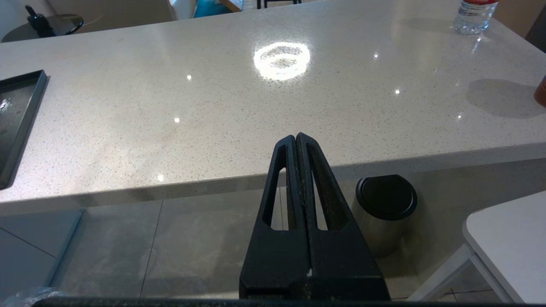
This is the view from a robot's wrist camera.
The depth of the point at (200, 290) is 42.8 inches.
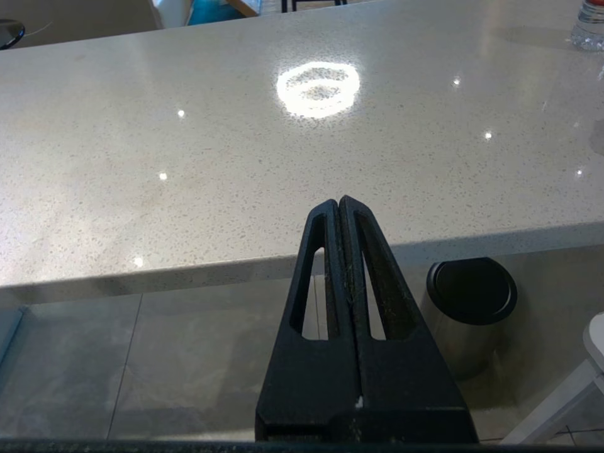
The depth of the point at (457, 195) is 16.8 inches.
